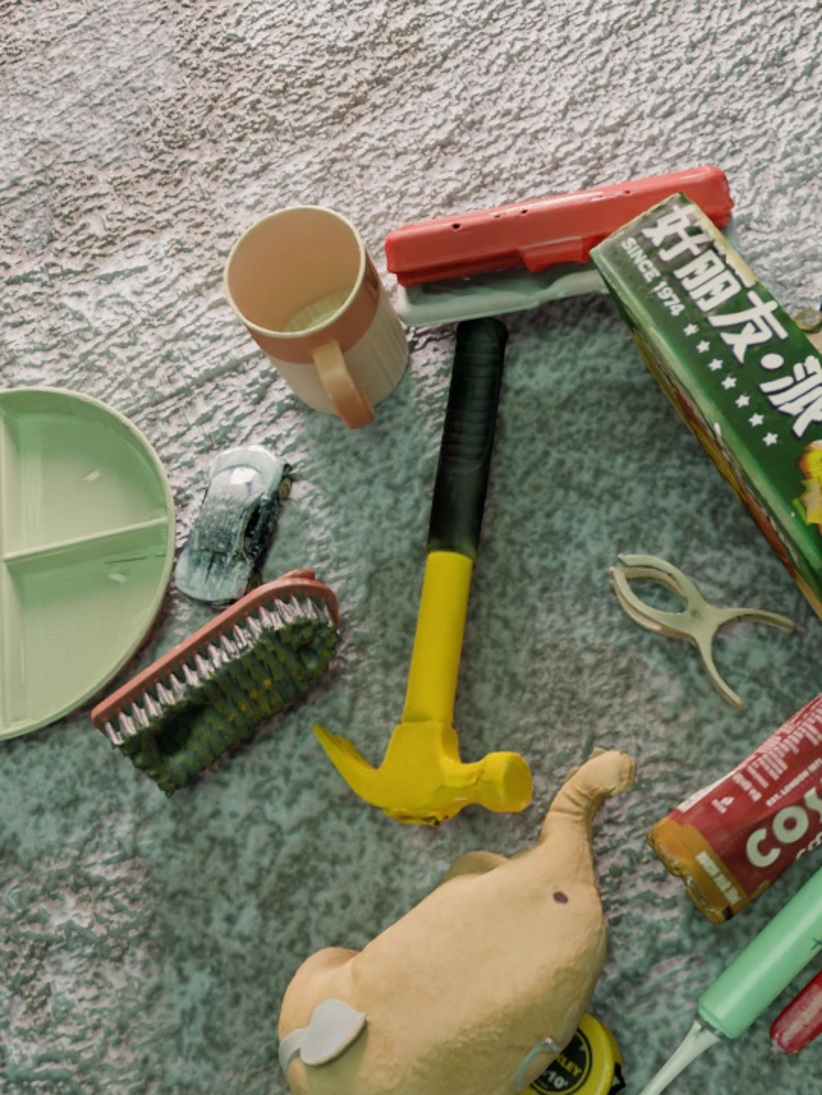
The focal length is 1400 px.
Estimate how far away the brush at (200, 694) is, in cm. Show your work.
Opposite edges: (125, 754), (335, 597)
Actual size across the line of sight ≈ 14.6 cm
Size in pixels = √((335 − 125)² + (754 − 597)²) = 262 px
Depth = focal length × actual size ÷ size in pixels = 1400 × 14.6 ÷ 262 = 78.0 cm
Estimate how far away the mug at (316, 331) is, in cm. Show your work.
Opposite edges: (245, 231), (372, 421)
Actual size across the line of sight ≈ 13.2 cm
Size in pixels = √((372 − 245)² + (421 − 231)²) = 229 px
Depth = focal length × actual size ÷ size in pixels = 1400 × 13.2 ÷ 229 = 80.7 cm
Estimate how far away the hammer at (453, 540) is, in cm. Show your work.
Opposite edges: (475, 318), (497, 812)
Actual size across the line of sight ≈ 27.2 cm
Size in pixels = √((497 − 475)² + (812 − 318)²) = 494 px
Depth = focal length × actual size ÷ size in pixels = 1400 × 27.2 ÷ 494 = 77.1 cm
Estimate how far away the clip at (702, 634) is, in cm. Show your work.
Opposite edges: (620, 553), (742, 708)
Actual size across the line of sight ≈ 10.4 cm
Size in pixels = √((742 − 620)² + (708 − 553)²) = 197 px
Depth = focal length × actual size ÷ size in pixels = 1400 × 10.4 ÷ 197 = 73.9 cm
